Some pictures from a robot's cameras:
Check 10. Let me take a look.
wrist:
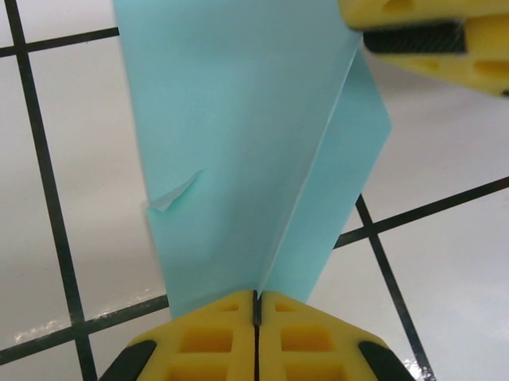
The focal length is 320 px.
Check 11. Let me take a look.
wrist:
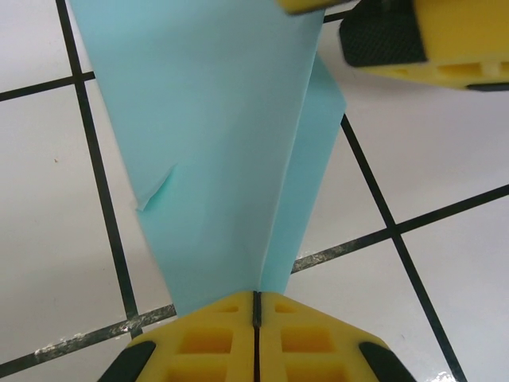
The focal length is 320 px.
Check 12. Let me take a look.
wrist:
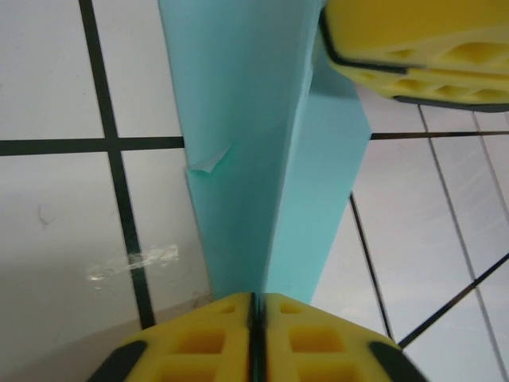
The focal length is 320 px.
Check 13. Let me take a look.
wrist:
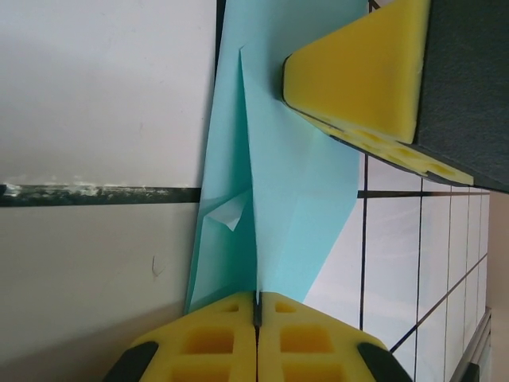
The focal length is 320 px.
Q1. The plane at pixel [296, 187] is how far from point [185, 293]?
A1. Roughly 56 mm.

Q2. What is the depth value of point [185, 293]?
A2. Roughly 84 mm.

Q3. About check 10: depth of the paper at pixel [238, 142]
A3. Roughly 113 mm.

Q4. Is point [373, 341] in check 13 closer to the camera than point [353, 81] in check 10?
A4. Yes.

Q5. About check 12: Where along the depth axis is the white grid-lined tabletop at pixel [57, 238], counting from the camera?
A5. Roughly 77 mm.

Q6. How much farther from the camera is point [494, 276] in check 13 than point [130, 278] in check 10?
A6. 470 mm.

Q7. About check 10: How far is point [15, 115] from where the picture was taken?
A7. Roughly 107 mm.

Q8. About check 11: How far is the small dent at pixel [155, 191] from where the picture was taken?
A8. Roughly 119 mm.

